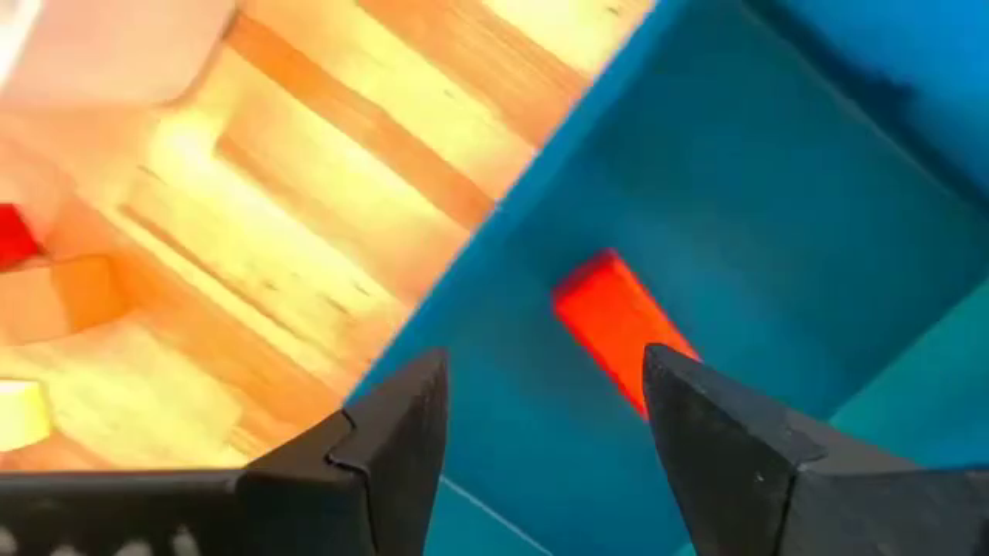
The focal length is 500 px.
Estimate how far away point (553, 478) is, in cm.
24.3
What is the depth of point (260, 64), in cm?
20.3
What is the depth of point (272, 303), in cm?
23.1
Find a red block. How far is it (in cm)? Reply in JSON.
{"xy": [615, 322], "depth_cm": 18.6}
